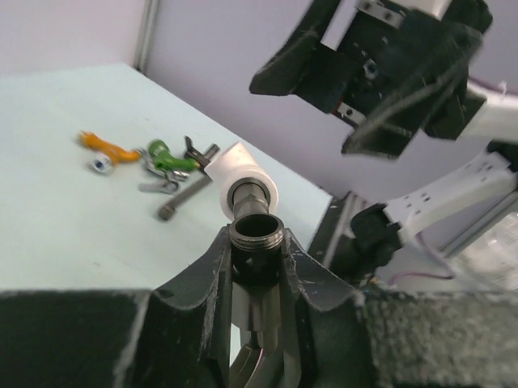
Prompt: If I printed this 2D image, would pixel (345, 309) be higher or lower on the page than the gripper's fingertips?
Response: lower

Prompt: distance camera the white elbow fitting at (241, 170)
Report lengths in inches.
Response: 6.9 inches

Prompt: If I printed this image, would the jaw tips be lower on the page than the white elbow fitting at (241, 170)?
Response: yes

